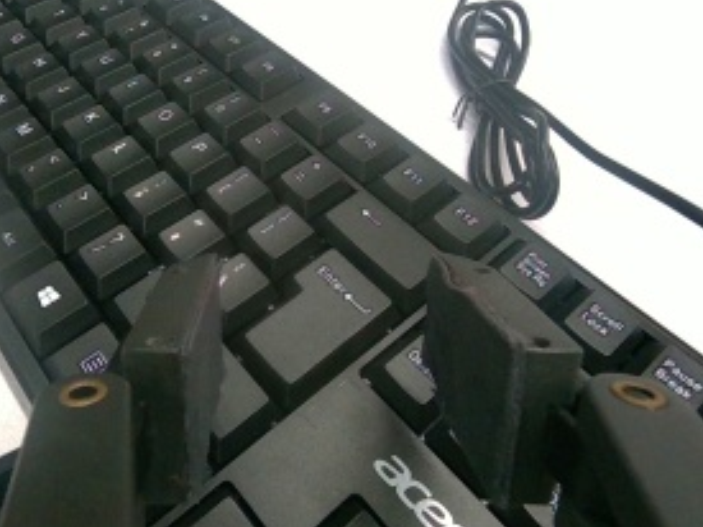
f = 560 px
The camera's distance to point x=83, y=290 comes out to 14 centimetres.
The distance from the camera to point x=336, y=351 is 13 centimetres.
The camera sees point x=292, y=90 at a depth of 18 centimetres.
Point x=54, y=47 has a depth from the camera of 19 centimetres.
